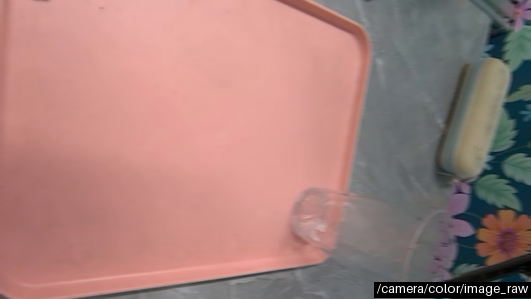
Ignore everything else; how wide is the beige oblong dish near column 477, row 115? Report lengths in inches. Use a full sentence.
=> The breadth of the beige oblong dish near column 477, row 115 is about 3 inches.
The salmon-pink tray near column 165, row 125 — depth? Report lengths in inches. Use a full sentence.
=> The salmon-pink tray near column 165, row 125 sits 12 inches from the camera.
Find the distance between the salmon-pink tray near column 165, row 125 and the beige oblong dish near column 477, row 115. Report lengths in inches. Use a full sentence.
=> Going straight from the salmon-pink tray near column 165, row 125 to the beige oblong dish near column 477, row 115 covers 20 inches.
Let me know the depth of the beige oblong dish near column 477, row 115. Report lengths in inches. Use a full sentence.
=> The distance between the lens and the beige oblong dish near column 477, row 115 is 21 inches.
